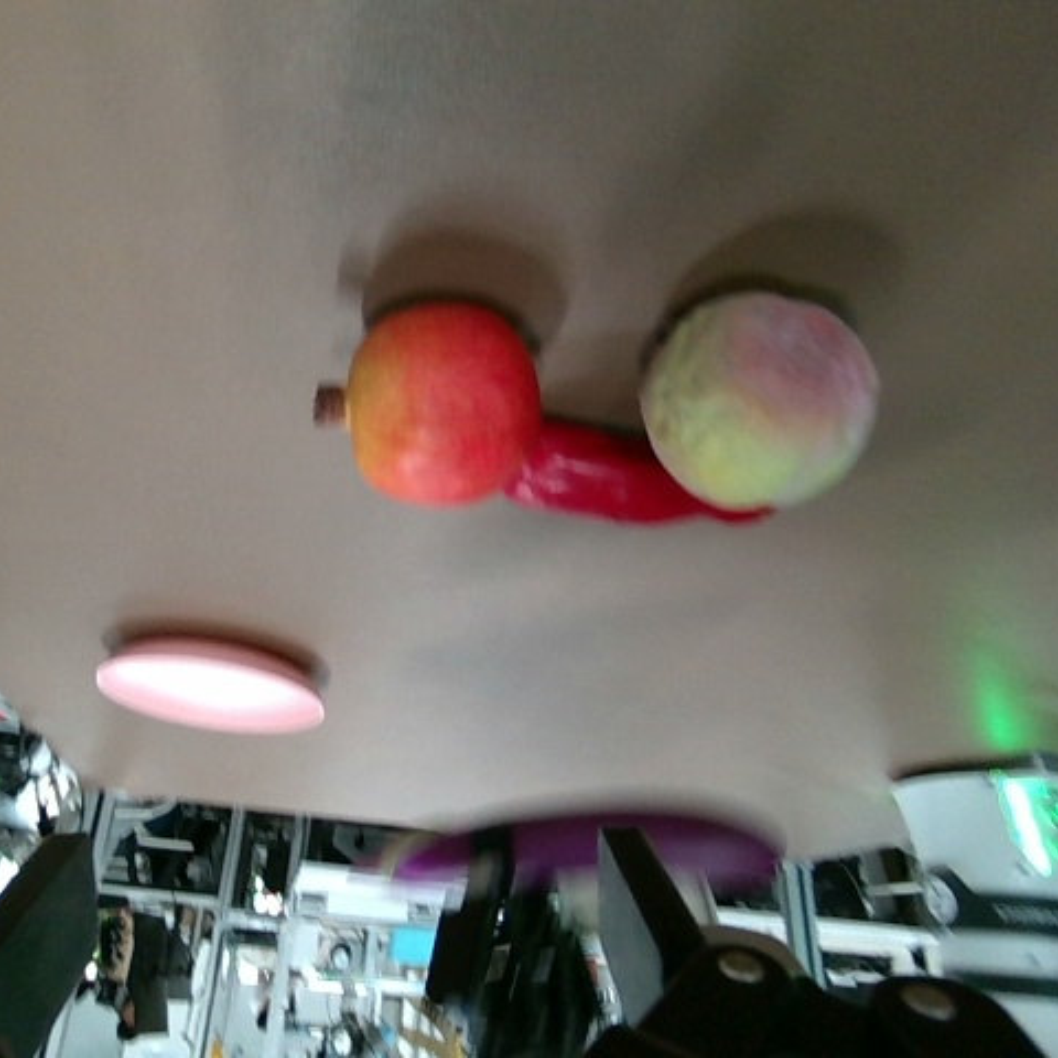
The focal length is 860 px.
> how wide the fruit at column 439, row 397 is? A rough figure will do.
8 centimeters
